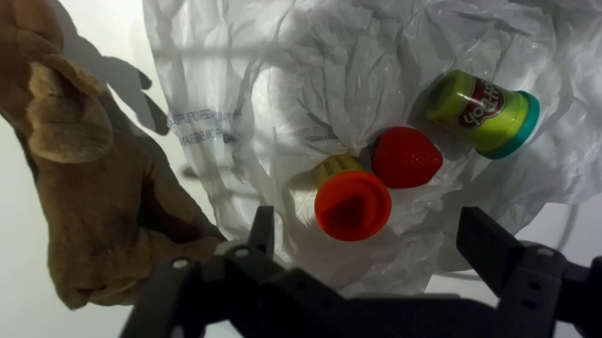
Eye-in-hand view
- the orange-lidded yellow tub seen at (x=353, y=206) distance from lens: 22.9 cm
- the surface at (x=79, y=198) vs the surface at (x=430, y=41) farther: the surface at (x=430, y=41)
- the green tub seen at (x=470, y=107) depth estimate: 22.3 cm
